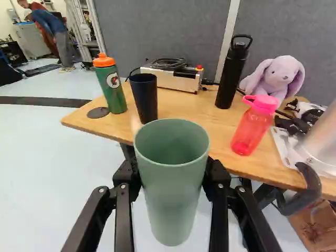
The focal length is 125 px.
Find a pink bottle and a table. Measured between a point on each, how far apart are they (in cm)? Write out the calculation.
Pink bottle: pixel (253, 128), depth ≈ 30.5 cm
Table: pixel (215, 139), depth ≈ 41.4 cm
Gap across the image ≈ 6.4 cm
Depth gap = 41.4 - 30.5 = 10.9 cm
Total distance = √(gap across the image² + depth gap²) = √(6.4² + 10.9²) = 12.6 cm
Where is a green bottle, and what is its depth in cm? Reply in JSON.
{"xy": [111, 86], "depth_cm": 43.7}
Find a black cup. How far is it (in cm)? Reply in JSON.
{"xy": [144, 96], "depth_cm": 38.4}
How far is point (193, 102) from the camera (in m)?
0.60
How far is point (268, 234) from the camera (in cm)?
8.1
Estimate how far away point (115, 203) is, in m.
0.11
